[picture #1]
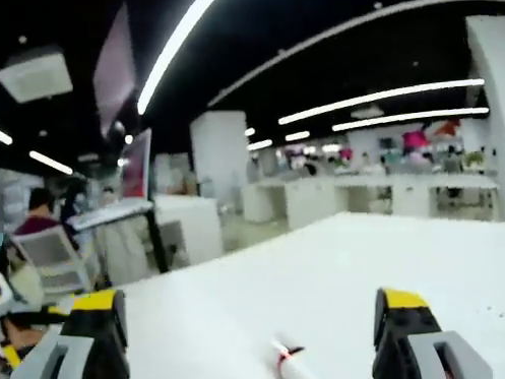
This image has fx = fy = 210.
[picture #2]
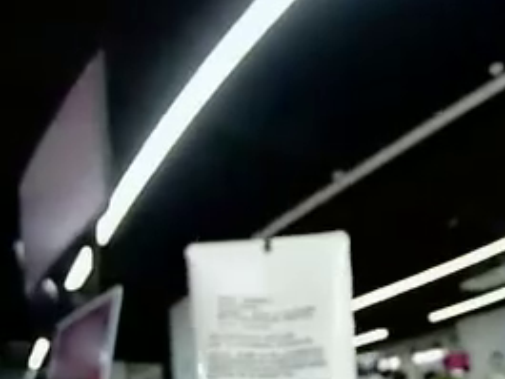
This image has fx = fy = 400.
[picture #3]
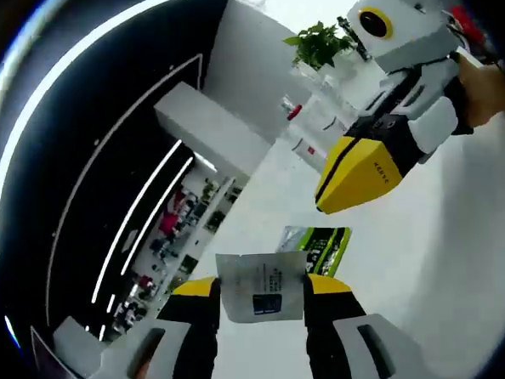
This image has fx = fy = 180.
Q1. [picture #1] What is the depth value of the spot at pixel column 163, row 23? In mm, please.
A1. 1719

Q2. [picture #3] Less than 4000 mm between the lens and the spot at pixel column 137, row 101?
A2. Yes

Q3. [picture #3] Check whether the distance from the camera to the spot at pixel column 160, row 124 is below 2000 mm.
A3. No

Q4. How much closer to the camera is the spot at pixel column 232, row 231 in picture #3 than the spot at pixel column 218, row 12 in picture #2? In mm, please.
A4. 1463

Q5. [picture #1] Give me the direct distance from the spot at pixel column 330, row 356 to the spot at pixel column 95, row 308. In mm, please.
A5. 273

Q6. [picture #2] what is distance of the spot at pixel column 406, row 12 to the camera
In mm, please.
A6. 2086

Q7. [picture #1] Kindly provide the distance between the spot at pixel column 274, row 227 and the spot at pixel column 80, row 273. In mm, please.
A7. 2706

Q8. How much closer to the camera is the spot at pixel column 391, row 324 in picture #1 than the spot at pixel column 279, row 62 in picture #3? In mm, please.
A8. 1972

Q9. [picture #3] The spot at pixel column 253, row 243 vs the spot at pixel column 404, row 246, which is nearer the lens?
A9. spot at pixel column 404, row 246

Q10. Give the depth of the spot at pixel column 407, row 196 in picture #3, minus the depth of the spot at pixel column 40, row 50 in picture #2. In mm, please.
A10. -1976

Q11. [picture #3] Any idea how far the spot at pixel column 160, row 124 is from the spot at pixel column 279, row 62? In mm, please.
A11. 2405

